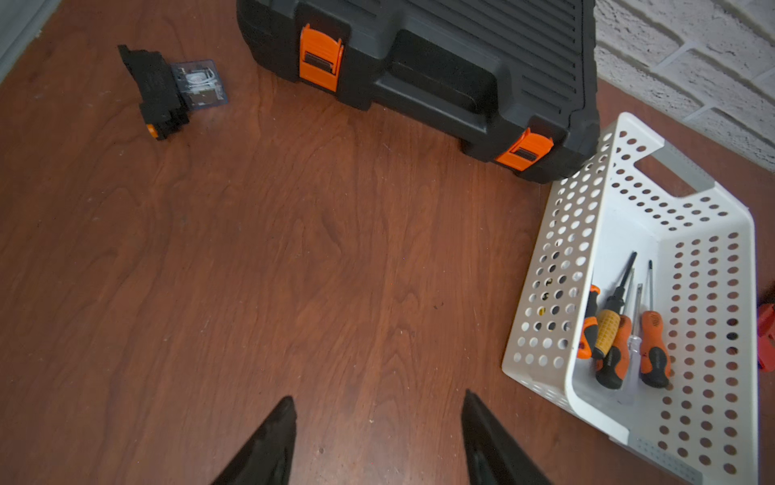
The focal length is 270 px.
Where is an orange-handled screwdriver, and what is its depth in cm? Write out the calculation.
Pixel: (587, 342)
Edge pixels: (584, 359), (598, 287)
Span in the image = sqrt((598 - 584)^2 + (359 - 287)^2) = 73 px
Physical span: about 8.2 cm
Distance from the camera = focal length * physical span / span in the image = 270 * 8.2 / 73 = 30.3 cm
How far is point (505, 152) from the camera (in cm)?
29.7
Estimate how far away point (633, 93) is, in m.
0.485
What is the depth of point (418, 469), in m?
0.237
